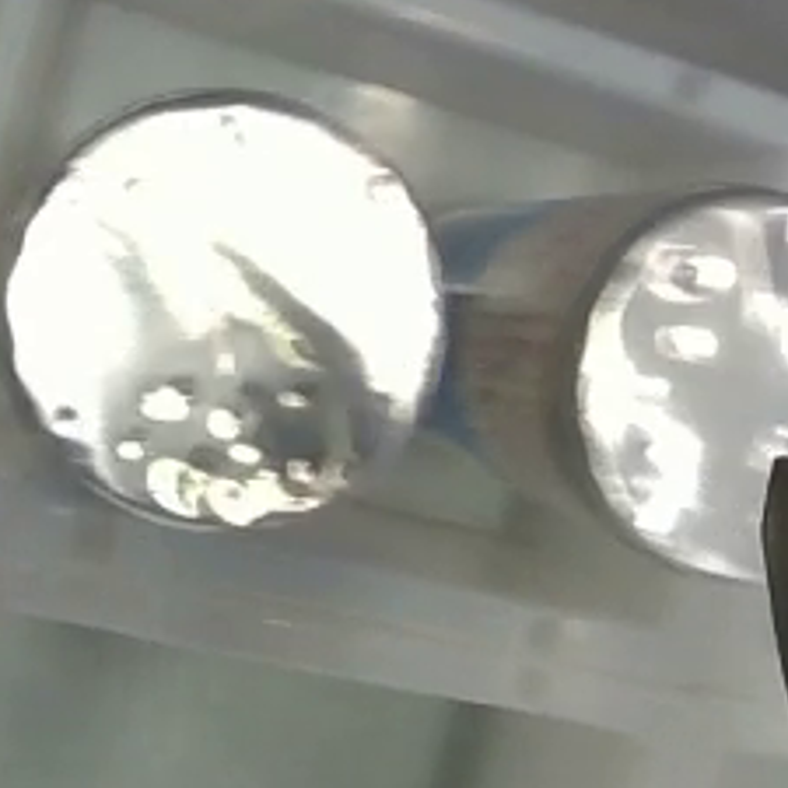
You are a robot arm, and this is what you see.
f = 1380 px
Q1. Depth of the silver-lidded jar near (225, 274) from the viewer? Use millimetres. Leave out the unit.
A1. 178

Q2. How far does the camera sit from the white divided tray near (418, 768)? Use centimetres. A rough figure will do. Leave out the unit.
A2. 34

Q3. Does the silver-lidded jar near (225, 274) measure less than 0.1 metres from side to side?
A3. Yes.

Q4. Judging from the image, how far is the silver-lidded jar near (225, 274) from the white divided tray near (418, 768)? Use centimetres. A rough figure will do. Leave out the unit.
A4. 20

